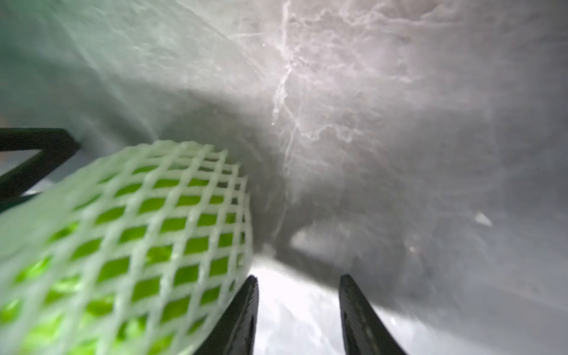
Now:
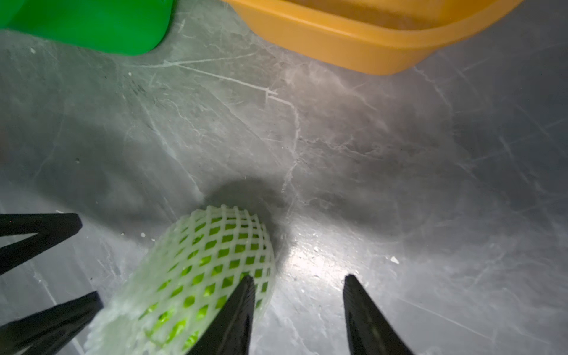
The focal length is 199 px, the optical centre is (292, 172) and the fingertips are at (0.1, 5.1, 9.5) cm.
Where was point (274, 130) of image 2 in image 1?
[246, 14]
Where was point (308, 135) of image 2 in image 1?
[306, 10]
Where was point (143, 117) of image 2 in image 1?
[68, 43]
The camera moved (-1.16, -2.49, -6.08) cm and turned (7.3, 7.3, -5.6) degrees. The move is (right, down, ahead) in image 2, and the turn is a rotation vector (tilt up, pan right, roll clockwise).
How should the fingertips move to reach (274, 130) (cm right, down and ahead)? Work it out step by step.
In image 1: (246, 14)
Lens distortion: small
Without the rotation = (246, 14) rotated by (-7.3, -7.3, 5.6) degrees = (238, 43)
Parallax in y = 43 - 130 = -87 px
Pixels from centre = 43 - 172 = -129 px
Depth = (focal length · move down - pixels from centre · move ahead) / parallax = (199 · (-2.49) - (-129) · (-6.08)) / (-87) = (-495.51 - 784.32) / (-87) = -1279.83 / (-87) = 14.7 cm
Right of the camera = (x - centre x) · depth / focal length = (274 - 292) · 14.7 / 199 = -1.3 cm
Down from the camera = (y - centre y) · depth / focal length = (130 - 172) · 14.7 / 199 = -3.1 cm
From the fingertips = (right, down, depth) - fingertips = (-1.3, -3.1, 14.7) - (0.1, 5.1, 9.5) = (-1.4, -8.2, 5.2) cm
Between the fingers? no
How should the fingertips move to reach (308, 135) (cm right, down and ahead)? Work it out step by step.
In image 1: (306, 10)
Lens distortion: small
Without the rotation = (306, 10) rotated by (-7.3, -7.3, 5.6) degrees = (294, 50)
Parallax in y = 50 - 135 = -85 px
Pixels from centre = 50 - 172 = -122 px
Depth = (focal length · move down - pixels from centre · move ahead) / parallax = (199 · (-2.49) - (-122) · (-6.08)) / (-85) = (-495.51 - 741.76) / (-85) = -1237.27 / (-85) = 14.6 cm
Right of the camera ≈ 1.1 cm
Down from the camera ≈ -2.5 cm
From the fingertips = (right, down, depth) - fingertips = (1.1, -2.5, 14.6) - (0.1, 5.1, 9.5) = (1.0, -7.6, 5.1) cm
Between the fingers? no
